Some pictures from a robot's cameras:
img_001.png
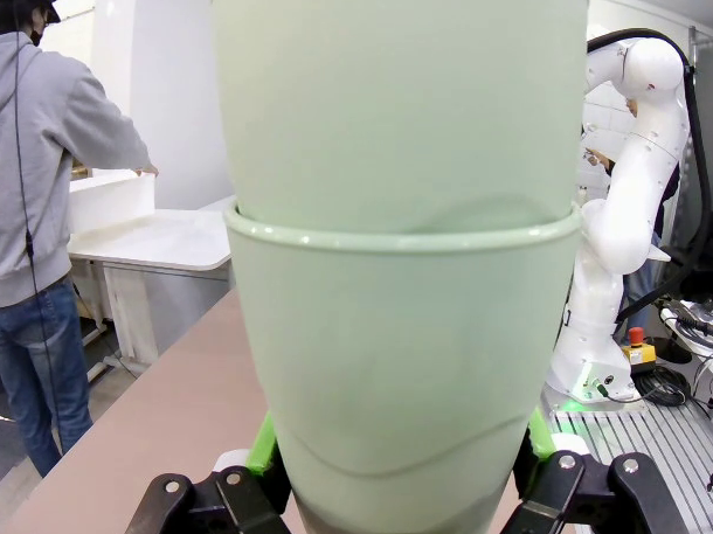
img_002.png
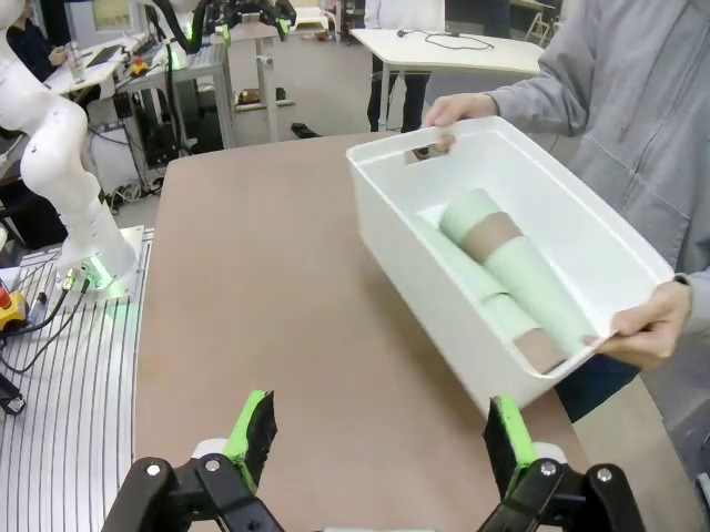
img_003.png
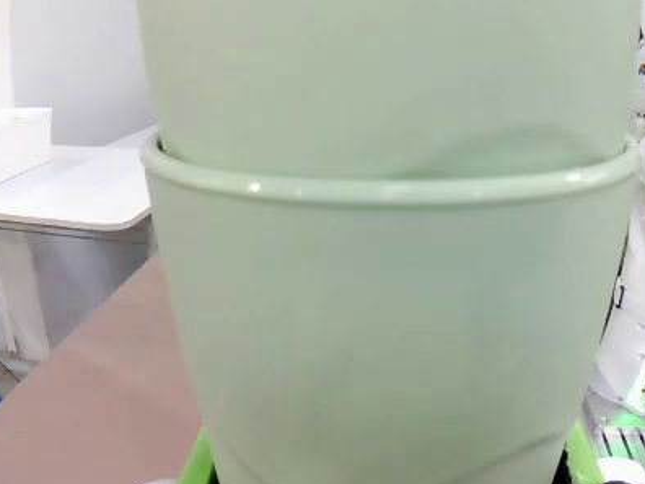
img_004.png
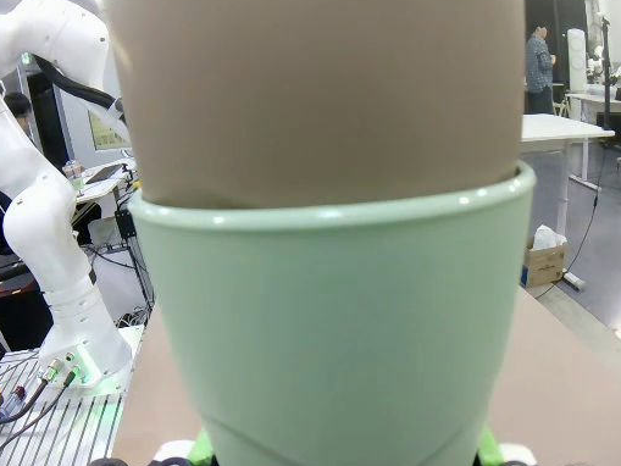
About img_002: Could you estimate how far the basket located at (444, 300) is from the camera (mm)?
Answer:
396 mm.
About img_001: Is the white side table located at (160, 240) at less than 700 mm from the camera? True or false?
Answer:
False.
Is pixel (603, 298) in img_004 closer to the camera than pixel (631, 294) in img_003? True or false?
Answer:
False.
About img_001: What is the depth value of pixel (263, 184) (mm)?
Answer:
66 mm.
